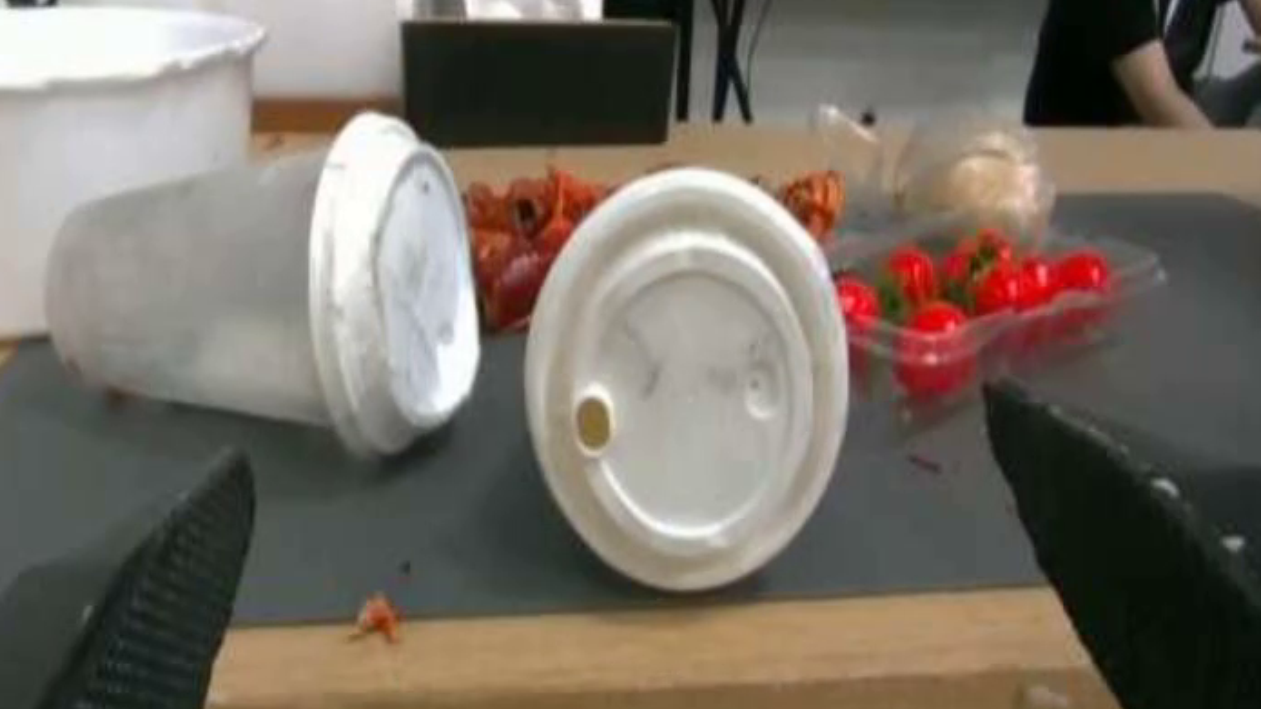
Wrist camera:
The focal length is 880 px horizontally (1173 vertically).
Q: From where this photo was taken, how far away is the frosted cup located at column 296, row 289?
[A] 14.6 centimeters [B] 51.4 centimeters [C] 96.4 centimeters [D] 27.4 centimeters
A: D
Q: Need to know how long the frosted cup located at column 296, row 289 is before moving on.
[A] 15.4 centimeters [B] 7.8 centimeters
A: A
